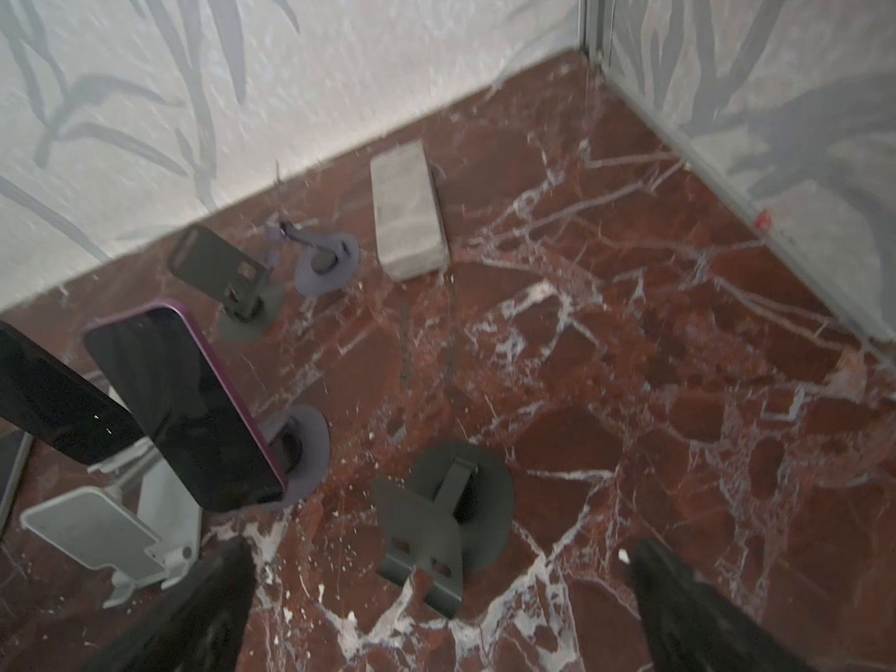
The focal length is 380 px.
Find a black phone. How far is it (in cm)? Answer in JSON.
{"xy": [24, 396], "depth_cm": 31.8}
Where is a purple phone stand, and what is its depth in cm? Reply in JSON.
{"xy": [305, 447], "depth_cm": 33.2}
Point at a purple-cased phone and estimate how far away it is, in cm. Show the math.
Location: (186, 401)
Opposite edges: (125, 315), (257, 503)
Span in pixels = sqrt((257 - 125)^2 + (503 - 315)^2) = 230 px
True span: about 14.4 cm
Depth = focal length * true span / span in pixels = 380 * 14.4 / 230 = 23.8 cm
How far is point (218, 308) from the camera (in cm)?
45.6
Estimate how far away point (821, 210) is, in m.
0.313
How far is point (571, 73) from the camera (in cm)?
47.4
